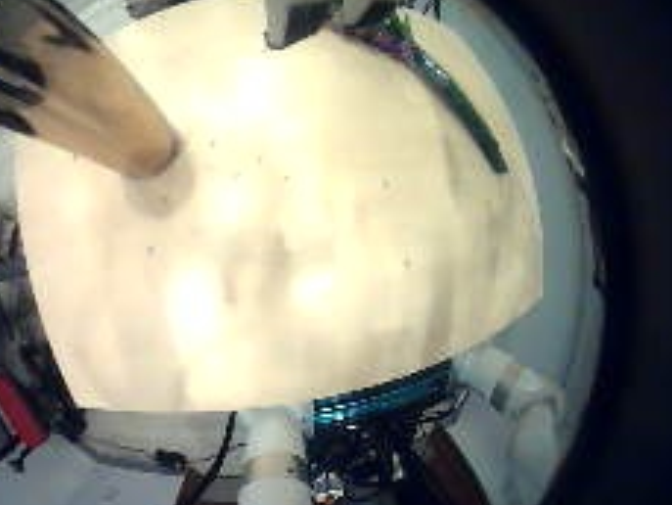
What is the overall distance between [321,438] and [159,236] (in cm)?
49.7

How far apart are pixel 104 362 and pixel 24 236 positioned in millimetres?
303

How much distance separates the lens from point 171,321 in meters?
0.235

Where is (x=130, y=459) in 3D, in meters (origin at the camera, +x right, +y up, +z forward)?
(-1.260, -1.624, 0.682)

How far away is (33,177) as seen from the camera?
0.400 feet

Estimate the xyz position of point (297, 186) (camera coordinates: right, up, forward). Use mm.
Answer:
(-44, 86, 294)

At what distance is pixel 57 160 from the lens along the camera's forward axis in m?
0.148

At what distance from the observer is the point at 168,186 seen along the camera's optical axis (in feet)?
0.758

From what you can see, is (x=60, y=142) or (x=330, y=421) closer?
(x=60, y=142)

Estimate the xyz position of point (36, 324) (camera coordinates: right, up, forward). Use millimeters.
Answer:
(-1841, -442, 424)

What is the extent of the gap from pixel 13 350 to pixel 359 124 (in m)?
2.246

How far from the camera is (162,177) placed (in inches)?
8.95

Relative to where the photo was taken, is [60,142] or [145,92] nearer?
[60,142]

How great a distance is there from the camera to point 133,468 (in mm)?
632

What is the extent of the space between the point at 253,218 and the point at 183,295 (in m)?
0.144

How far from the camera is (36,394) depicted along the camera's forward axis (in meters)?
0.238

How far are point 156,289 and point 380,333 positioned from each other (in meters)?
0.337

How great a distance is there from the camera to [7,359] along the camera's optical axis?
145mm

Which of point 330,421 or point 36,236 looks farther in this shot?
point 330,421

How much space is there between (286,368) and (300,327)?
0.222ft

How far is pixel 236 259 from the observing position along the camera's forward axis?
26.7 centimetres
